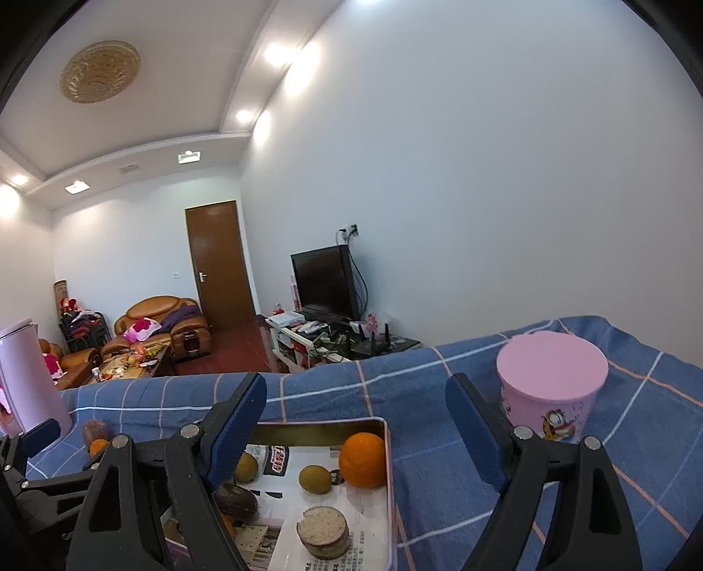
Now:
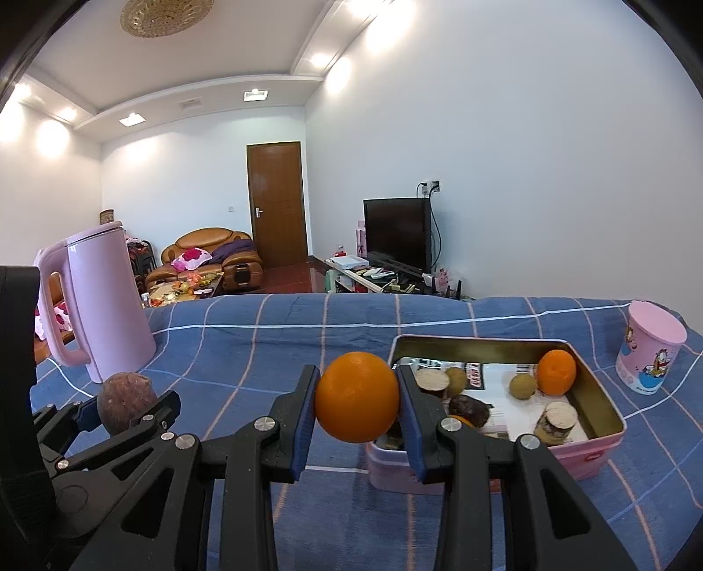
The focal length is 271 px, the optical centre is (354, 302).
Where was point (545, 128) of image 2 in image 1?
[449, 147]
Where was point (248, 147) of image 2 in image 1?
[187, 211]
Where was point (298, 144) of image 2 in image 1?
[233, 203]
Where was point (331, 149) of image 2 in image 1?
[263, 206]
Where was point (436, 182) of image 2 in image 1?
[354, 226]
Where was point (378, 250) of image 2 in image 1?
[311, 303]
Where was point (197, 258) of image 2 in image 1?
[147, 328]
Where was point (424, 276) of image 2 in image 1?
[351, 324]
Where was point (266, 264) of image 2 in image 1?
[215, 328]
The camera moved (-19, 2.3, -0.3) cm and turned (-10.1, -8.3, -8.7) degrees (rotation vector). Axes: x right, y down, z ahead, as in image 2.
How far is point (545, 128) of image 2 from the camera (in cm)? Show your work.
In image 1: (449, 147)
Lens distortion: too large to triangulate
Depth ~ 74.9 cm
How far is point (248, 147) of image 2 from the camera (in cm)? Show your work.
In image 1: (187, 211)
Lens distortion: too large to triangulate
Depth ~ 358.9 cm
